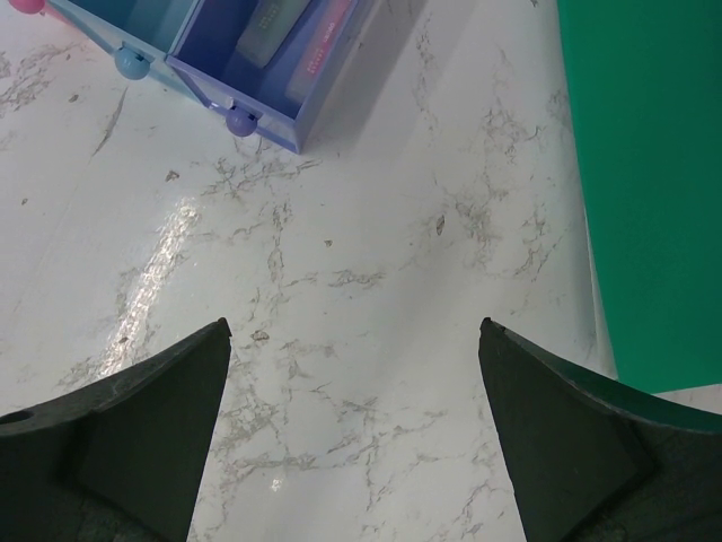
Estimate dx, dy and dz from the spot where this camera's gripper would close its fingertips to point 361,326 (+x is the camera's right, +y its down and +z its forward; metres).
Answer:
(0.004, 0.019, 0.169)

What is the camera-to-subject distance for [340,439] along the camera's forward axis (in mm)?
321

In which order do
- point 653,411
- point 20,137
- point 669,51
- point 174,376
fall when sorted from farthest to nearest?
point 20,137 > point 669,51 > point 174,376 > point 653,411

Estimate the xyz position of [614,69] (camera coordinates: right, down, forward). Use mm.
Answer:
(165, -131, 281)

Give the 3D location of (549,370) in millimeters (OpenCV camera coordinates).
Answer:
(43, 22, 98)

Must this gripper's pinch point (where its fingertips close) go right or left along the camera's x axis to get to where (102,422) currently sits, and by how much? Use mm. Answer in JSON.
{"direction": "left", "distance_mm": 42}

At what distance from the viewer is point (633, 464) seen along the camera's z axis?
66mm

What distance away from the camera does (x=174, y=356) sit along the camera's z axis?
11.1 centimetres

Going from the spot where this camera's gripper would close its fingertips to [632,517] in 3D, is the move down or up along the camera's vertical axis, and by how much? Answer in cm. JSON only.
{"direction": "down", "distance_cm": 1.8}

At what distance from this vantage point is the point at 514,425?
0.383ft

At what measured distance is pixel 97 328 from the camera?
30.9cm

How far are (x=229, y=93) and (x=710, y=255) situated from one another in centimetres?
31.0

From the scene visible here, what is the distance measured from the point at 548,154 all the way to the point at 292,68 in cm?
19.2

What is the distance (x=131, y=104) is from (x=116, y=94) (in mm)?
12

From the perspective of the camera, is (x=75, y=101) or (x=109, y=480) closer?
(x=109, y=480)

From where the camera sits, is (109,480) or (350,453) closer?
(109,480)

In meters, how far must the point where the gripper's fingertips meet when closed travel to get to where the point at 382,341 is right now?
0.174

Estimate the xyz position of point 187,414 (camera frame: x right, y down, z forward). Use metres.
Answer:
(-0.044, 0.037, 0.112)

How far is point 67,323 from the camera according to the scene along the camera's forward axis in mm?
308

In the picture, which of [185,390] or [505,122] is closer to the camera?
[185,390]

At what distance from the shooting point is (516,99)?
0.316 m

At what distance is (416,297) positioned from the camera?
12.55 inches

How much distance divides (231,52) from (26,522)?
0.302 meters

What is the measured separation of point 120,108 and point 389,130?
0.188m

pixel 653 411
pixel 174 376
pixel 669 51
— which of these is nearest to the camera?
pixel 653 411

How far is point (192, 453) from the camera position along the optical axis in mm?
115

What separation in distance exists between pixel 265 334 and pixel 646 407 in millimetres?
266
